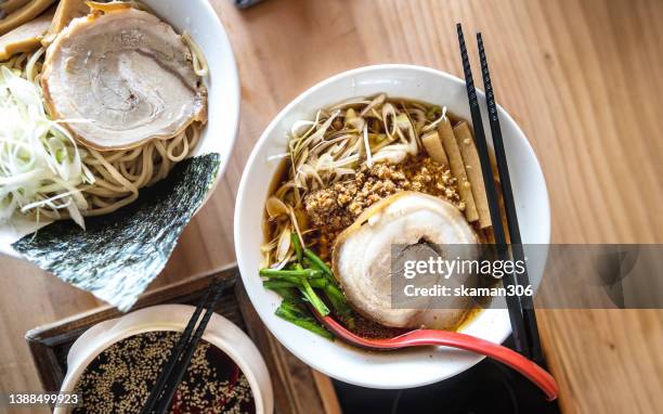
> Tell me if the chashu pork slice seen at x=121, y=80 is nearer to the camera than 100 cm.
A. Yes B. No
A
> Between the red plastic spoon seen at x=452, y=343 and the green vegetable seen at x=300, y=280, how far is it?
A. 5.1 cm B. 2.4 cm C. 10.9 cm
C
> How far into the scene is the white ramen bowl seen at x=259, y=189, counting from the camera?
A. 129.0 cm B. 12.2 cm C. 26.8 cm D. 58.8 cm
D
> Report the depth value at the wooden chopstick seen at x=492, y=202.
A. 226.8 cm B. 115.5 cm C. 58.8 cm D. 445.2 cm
C
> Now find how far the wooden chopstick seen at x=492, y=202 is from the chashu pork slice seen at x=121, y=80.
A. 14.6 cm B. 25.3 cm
B
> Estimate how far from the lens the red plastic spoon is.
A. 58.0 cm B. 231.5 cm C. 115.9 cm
A
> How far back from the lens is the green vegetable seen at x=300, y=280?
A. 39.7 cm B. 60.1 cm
B
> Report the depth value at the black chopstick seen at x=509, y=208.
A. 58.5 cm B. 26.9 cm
A
